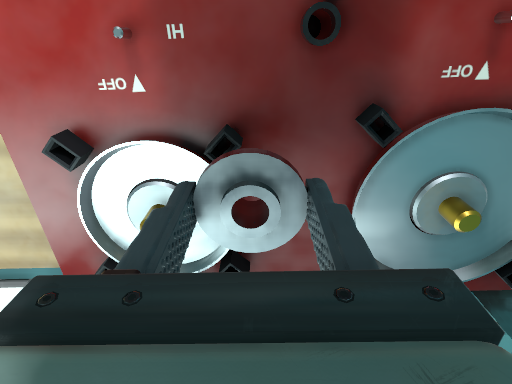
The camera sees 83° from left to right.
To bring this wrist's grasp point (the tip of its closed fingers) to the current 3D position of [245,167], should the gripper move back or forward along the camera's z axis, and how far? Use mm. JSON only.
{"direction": "back", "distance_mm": 22}

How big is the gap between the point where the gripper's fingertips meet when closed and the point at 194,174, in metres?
0.07

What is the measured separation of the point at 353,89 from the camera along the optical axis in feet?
0.62

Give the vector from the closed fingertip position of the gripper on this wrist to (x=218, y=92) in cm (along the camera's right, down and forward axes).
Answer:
(-2.2, -6.7, 2.7)

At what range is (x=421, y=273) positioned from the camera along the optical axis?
74 millimetres

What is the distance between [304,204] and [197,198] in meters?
0.06

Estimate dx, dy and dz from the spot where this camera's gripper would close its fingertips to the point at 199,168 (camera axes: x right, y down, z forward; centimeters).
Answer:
(-3.9, -1.9, 4.9)

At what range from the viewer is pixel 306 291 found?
2.76 inches

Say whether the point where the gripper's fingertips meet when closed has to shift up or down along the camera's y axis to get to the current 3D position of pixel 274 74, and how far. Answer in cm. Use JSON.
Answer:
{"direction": "up", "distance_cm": 7.7}

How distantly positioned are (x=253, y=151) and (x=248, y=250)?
0.06 m

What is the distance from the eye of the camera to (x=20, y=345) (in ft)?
0.20

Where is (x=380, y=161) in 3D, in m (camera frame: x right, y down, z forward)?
(0.084, -0.021, 0.198)

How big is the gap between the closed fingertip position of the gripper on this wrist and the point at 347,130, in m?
0.09

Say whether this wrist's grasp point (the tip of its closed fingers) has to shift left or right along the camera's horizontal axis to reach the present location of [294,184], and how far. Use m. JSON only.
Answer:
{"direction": "right", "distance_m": 0.022}

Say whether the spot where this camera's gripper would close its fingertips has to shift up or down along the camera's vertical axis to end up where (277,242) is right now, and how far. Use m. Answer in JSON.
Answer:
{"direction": "down", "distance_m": 0.026}

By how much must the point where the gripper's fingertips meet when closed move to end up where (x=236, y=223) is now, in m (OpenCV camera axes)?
(-0.007, 0.014, -0.014)

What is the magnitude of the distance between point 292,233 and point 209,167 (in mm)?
58

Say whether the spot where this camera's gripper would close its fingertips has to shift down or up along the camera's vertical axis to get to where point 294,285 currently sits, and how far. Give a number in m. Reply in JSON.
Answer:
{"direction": "down", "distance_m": 0.021}

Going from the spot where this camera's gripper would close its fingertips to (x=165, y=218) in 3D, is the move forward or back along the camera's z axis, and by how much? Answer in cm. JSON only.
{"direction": "back", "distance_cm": 3.9}

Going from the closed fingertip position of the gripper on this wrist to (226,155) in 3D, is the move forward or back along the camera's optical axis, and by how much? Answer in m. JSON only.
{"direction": "back", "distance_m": 0.022}
